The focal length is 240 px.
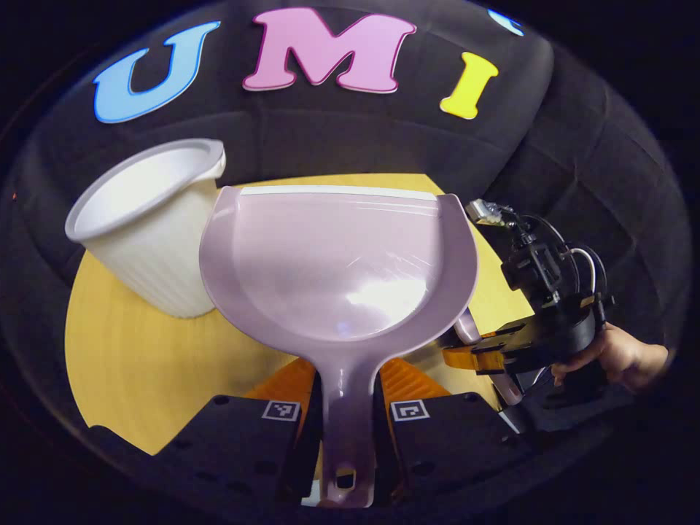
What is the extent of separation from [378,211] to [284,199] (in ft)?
0.224

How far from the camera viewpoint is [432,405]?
0.224 ft

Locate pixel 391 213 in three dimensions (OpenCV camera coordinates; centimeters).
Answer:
(3.0, -4.1, 16.4)

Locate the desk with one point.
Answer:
(125, 364)

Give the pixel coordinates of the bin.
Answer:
[144,227]

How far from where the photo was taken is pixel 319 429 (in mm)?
78

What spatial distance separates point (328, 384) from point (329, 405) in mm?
12

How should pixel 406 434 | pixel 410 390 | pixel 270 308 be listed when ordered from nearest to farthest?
pixel 406 434 < pixel 410 390 < pixel 270 308

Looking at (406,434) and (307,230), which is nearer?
(406,434)

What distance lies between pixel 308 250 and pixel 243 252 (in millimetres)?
46

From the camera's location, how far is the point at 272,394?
0.084 metres

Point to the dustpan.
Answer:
[337,270]

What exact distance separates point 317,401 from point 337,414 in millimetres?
13

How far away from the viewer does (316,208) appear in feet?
0.525

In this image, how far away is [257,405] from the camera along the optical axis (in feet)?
0.222

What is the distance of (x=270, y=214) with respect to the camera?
0.157 m

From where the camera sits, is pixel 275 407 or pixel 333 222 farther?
pixel 333 222

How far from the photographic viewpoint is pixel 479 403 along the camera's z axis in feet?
0.209

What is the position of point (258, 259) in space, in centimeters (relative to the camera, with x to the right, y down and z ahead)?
(-6.2, -0.3, 15.0)

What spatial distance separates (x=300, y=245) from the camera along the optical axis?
6.11 inches
